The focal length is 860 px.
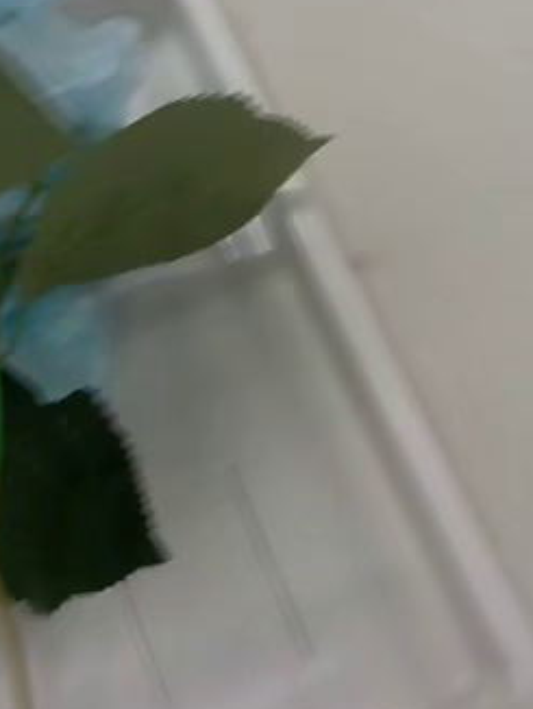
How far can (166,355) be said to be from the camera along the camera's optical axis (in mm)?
341

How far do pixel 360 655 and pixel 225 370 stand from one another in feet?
0.38

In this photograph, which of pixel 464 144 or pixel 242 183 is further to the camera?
pixel 464 144

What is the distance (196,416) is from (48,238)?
0.10 metres

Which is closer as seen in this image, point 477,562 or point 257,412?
point 477,562

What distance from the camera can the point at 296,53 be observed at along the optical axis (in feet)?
1.28

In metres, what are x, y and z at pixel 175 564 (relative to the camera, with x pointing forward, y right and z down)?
(0.321, -0.033, 0.076)

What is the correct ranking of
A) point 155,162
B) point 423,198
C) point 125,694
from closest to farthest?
point 155,162 → point 125,694 → point 423,198

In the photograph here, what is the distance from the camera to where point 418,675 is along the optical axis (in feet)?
1.02

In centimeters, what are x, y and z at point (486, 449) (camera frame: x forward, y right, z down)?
(34.1, 8.8, 3.8)

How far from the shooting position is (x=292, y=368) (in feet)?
1.12

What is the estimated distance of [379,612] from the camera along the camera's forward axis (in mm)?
316

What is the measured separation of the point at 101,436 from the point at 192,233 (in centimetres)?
8.1

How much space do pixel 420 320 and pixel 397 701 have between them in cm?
14.6

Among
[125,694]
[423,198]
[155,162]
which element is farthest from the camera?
[423,198]

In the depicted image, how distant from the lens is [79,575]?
11.57 inches

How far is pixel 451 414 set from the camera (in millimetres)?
344

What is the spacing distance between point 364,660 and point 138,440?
0.12 m

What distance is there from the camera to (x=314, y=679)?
311mm

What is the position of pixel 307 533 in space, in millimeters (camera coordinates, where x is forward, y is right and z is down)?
(324, 16, 66)

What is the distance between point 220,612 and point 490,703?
9.8 centimetres

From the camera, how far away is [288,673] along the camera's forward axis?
12.26 inches

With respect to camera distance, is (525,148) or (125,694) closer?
(125,694)
